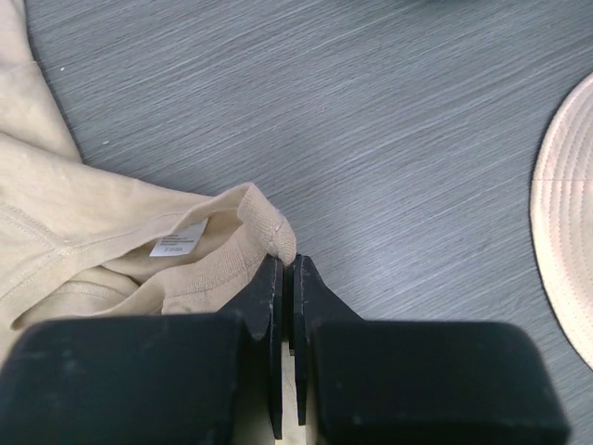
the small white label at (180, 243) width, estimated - 15mm
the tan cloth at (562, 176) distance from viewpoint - 264mm
